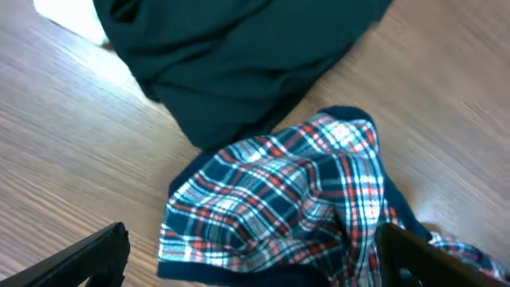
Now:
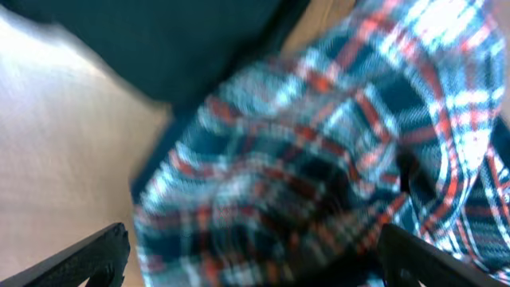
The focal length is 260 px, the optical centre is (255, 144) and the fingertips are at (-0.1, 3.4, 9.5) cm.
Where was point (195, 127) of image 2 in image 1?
[212, 160]
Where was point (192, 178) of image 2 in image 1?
[202, 191]
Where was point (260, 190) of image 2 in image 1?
[242, 209]
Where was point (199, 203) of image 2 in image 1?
[203, 207]
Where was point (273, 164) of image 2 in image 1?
[252, 195]
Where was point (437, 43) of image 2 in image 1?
[339, 144]
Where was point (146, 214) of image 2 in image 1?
[173, 204]
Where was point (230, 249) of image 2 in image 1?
[214, 241]
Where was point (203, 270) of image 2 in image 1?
[194, 249]
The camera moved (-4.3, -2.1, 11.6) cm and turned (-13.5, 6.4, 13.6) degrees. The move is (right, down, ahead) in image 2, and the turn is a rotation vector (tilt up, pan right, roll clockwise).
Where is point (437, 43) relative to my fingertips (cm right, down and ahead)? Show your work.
Match in image 1: (339, 144)
Lens distortion: small
Corrected for the turn = (339, 144) rotated by (13.5, -6.4, -13.6) degrees = (301, 66)
Shift in x = 301 - 437 = -136 px
Pixels from centre = 301 - 255 = 46 px
Depth = (focal length * move right - pixels from centre * move ahead) / shift = (260 * (-4.3) - 46 * 11.6) / (-136) = (-1118 - 533.6) / (-136) = -1651.6 / (-136) = 12.1 cm
Right of the camera ≈ 8.6 cm
Down from the camera ≈ -4.8 cm
From the fingertips = (right, down, depth) - fingertips = (8.6, -4.8, 12.1) - (-0.1, 3.4, 9.5) = (8.7, -8.2, 2.6) cm
Between the fingers? no
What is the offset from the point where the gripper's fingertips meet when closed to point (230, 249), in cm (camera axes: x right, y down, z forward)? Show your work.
Match in image 1: (214, 241)
Lens distortion: small
Corrected for the turn = (214, 241) rotated by (13.5, -6.4, -13.6) degrees = (203, 187)
Shift in y = 187 - 249 = -62 px
Pixels from centre = 187 - 144 = 43 px
Depth = (focal length * move down - pixels from centre * move ahead) / shift = (260 * (-2.1) - 43 * 11.6) / (-62) = (-546 - 498.8) / (-62) = -1044.8 / (-62) = 16.9 cm
Right of the camera = (x - centre x) * depth / focal length = (230 - 255) * 16.9 / 260 = -1.6 cm
Down from the camera = (y - centre y) * depth / focal length = (249 - 144) * 16.9 / 260 = 6.8 cm
From the fingertips = (right, down, depth) - fingertips = (-1.6, 6.8, 16.9) - (-0.1, 3.4, 9.5) = (-1.5, 3.4, 7.4) cm
Between the fingers? no
